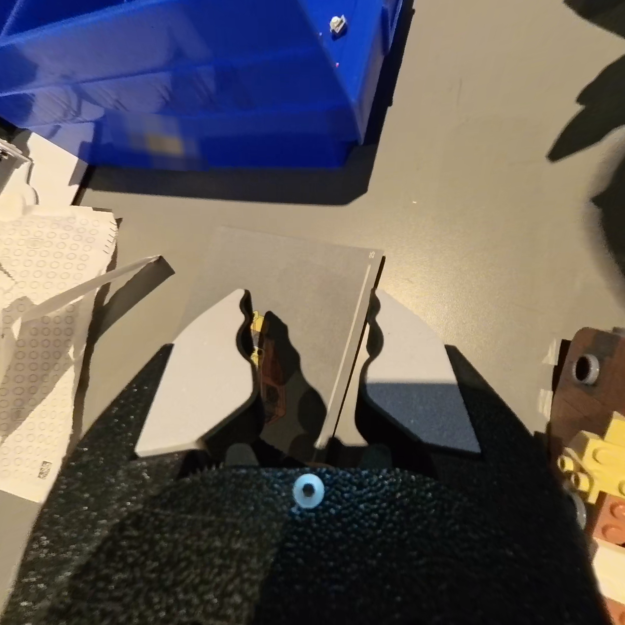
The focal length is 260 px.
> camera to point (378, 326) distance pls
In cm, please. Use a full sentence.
Relative to the camera, point (378, 326) sits at a depth of 9.8 centimetres.
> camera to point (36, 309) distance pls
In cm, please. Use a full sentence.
Relative to the camera, point (36, 309) sits at a depth of 16.9 centimetres.
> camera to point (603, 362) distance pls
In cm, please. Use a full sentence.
Relative to the camera, point (603, 362) sits at a depth of 9.4 centimetres.
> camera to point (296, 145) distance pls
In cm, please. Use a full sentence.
Relative to the camera, point (296, 145) sits at a depth of 16.3 centimetres.
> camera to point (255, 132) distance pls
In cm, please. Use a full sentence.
Relative to the camera, point (255, 132) sits at a depth of 15.9 centimetres.
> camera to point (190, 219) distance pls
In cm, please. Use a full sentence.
Relative to the camera, point (190, 219) sits at a depth of 21.1 centimetres.
